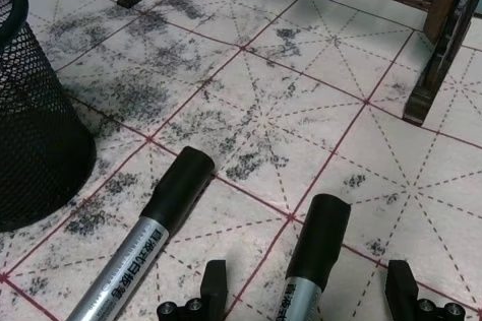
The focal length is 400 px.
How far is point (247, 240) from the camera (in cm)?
20.6
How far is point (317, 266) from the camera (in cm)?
18.2
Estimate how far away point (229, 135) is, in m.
0.250
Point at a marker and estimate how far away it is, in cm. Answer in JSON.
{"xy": [179, 189], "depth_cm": 20.7}
